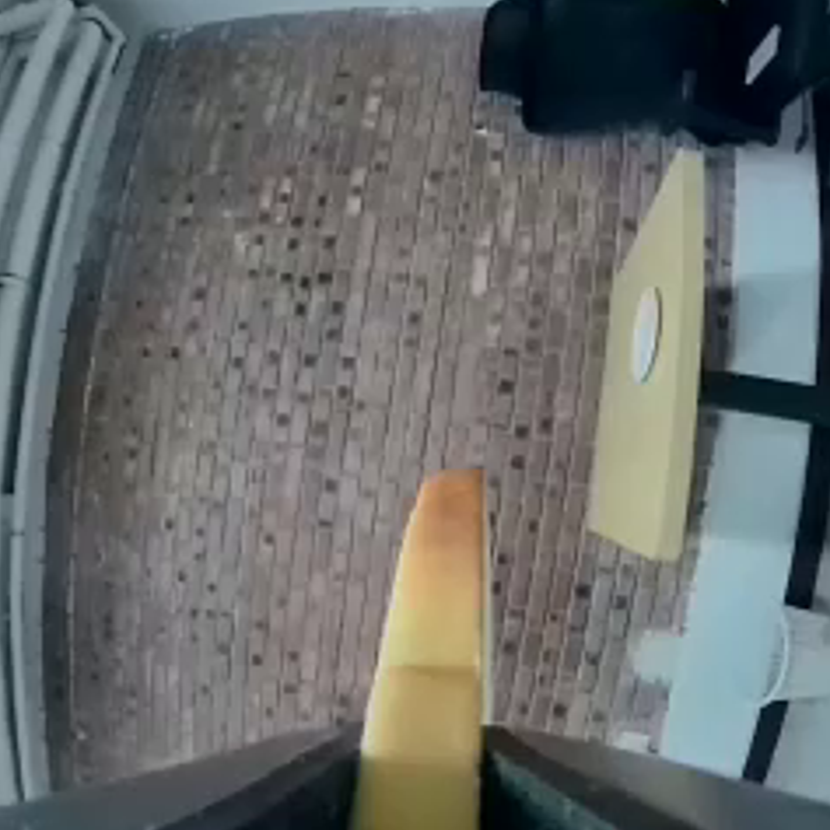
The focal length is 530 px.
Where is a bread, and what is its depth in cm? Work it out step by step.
Location: (425, 691)
Edges: (364, 723), (479, 728)
Span in pixels = sqrt((479 - 364)**2 + (728 - 723)**2) = 115 px
Actual span ~ 2.3 cm
Depth = focal length * actual span / span in pixels = 530 * 2.3 / 115 = 10.6 cm
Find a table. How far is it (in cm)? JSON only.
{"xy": [653, 446], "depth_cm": 80.2}
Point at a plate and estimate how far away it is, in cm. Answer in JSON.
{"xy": [646, 334], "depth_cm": 86.4}
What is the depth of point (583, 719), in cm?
155.8
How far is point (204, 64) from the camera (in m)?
1.67
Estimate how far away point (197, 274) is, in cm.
169.9
